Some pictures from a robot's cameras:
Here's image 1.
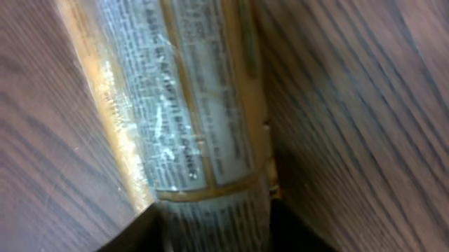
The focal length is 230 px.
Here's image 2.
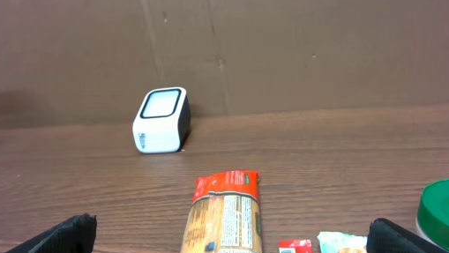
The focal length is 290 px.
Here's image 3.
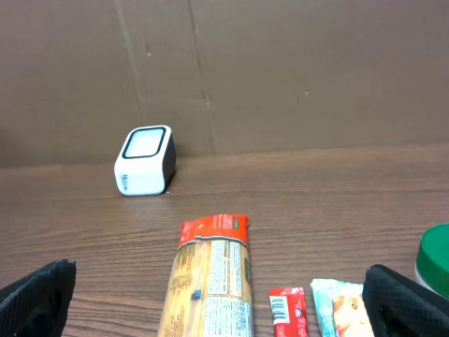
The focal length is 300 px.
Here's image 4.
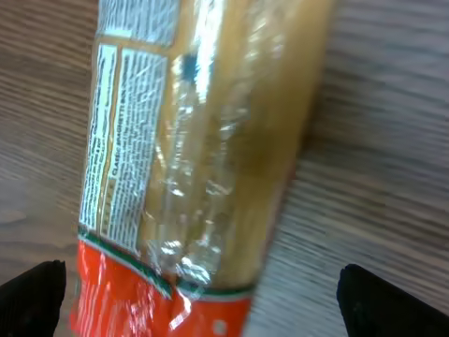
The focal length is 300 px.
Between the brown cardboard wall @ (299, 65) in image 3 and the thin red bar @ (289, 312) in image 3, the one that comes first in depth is the thin red bar.
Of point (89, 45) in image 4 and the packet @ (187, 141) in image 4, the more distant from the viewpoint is point (89, 45) in image 4.
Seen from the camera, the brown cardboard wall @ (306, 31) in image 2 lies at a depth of 539 mm.
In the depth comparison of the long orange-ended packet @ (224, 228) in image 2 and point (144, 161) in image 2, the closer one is the long orange-ended packet @ (224, 228) in image 2.
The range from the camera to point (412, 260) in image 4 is 117 mm.
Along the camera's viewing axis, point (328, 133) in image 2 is 505 mm out.
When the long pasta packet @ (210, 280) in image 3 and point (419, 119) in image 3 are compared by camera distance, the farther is point (419, 119) in image 3.
